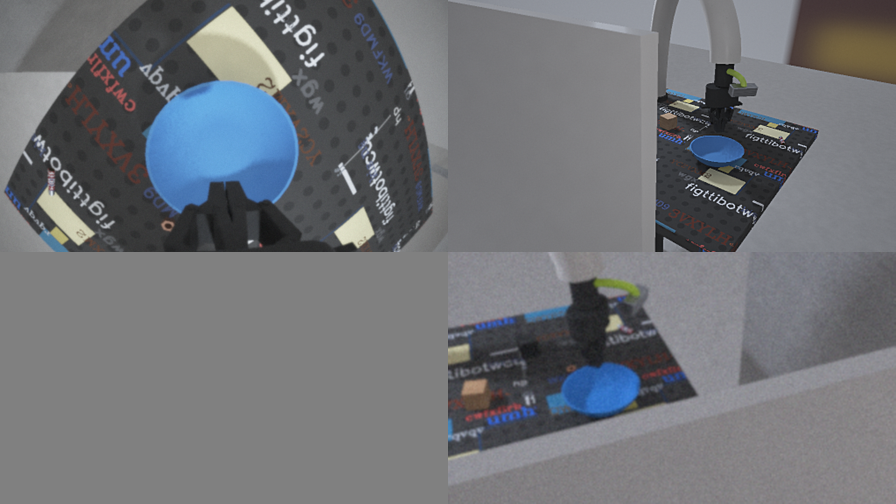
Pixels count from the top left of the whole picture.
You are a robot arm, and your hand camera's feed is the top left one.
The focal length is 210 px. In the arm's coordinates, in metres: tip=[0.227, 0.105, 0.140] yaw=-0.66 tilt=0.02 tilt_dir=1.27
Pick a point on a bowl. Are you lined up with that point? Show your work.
Bowl: pixel (221, 144)
Going straight down, the gripper lands at: (218, 154)
Gap right in the picture ≈ 0.003 m
Gap up in the picture ≈ 0.011 m
Picture right, in the arm's axes = (cos(yaw), sin(yaw)) = (cos(-0.66), sin(-0.66)) = (0.790, -0.613)
Picture up, in the arm's axes = (-sin(yaw), cos(yaw)) = (0.613, 0.790)
Move = gap right * picture right + gap up * picture up = 0.003 * (0.790, -0.613) + 0.011 * (0.613, 0.790) = (0.009, 0.007) m
Target = tip + move = (0.227, 0.105) + (0.009, 0.007) = (0.236, 0.112) m
Length of the move = sqrt(0.009^2 + 0.007^2) = 0.011 m
Lined up (within 0.02 m)? 0.011 < 0.02, so yes
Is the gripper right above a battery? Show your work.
Battery: pixel (51, 181)
Going straight down, the gripper lands at: (218, 154)
Gap right in the picture ≈ -0.234 m
Gap up in the picture ≈ -0.043 m
Picture right, in the arm's axes = (cos(yaw), sin(yaw)) = (cos(-0.66), sin(-0.66)) = (0.790, -0.613)
Picture up, in the arm's axes = (-sin(yaw), cos(yaw)) = (0.613, 0.790)
Move = gap right * picture right + gap up * picture up = -0.234 * (0.790, -0.613) + (-0.043) * (0.613, 0.790) = (-0.211, 0.109) m
Target = tip + move = (0.227, 0.105) + (-0.211, 0.109) = (0.016, 0.214) m
Length of the move = sqrt((-0.211)^2 + 0.109^2) = 0.237 m
Lined up (within 0.02 m)? 0.237 >= 0.02, so no
